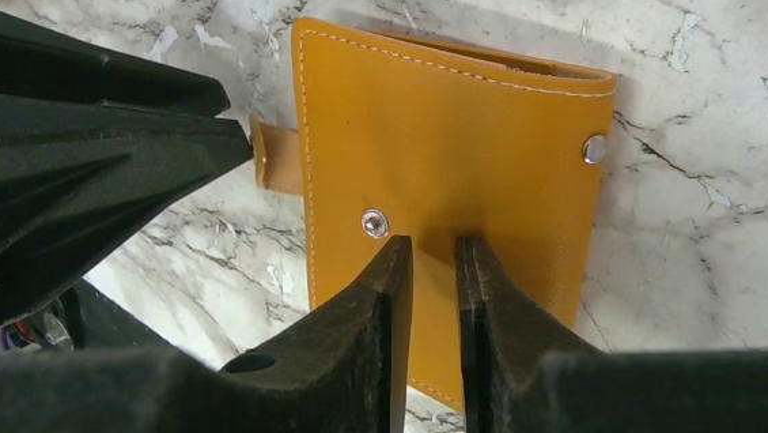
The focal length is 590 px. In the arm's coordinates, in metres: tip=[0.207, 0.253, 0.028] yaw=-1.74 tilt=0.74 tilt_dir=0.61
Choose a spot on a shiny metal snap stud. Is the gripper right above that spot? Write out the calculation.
Shiny metal snap stud: pixel (373, 219)
Where the gripper would land: (443, 243)
Offset right in the picture ≈ -0.022 m
Offset up in the picture ≈ 0.002 m
Picture right, in the arm's axes = (cos(yaw), sin(yaw)) = (cos(-1.74), sin(-1.74)) = (-0.168, -0.986)
Picture up, in the arm's axes = (-sin(yaw), cos(yaw)) = (0.986, -0.168)
Move = offset right · picture right + offset up · picture up = -0.022 · (-0.168, -0.986) + 0.002 · (0.986, -0.168) = (0.006, 0.021) m
New position = tip + move = (0.207, 0.253) + (0.006, 0.021) = (0.213, 0.274) m
Length of the move = √(0.006² + 0.021²) = 0.022 m
Lined up (within 0.02 m)? 0.022 ≥ 0.02, so no
